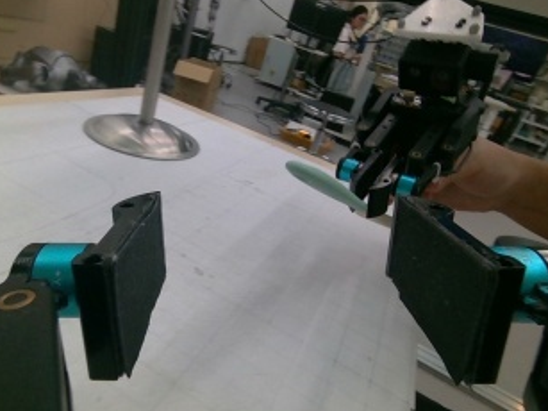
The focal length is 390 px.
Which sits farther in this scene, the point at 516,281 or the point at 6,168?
the point at 6,168

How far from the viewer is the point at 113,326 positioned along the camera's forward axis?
6.9 centimetres

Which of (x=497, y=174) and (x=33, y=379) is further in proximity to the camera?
(x=497, y=174)

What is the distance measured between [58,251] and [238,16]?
14.999 feet

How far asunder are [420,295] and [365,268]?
29.0cm

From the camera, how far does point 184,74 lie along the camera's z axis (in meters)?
2.838

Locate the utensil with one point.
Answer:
(320, 183)

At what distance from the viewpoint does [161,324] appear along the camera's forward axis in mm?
230

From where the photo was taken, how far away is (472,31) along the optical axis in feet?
0.805

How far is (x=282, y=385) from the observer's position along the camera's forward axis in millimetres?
222

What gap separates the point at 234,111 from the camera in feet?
10.815

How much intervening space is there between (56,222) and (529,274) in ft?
0.966

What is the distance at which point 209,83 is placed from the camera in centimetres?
286.3

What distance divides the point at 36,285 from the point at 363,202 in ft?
0.674

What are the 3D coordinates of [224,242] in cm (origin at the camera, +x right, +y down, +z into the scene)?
(-4.4, 3.2, 33.4)

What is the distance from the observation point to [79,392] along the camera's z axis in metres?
0.176

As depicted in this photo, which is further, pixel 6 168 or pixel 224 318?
pixel 6 168

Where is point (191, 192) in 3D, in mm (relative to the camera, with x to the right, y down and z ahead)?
(-86, -14, 400)
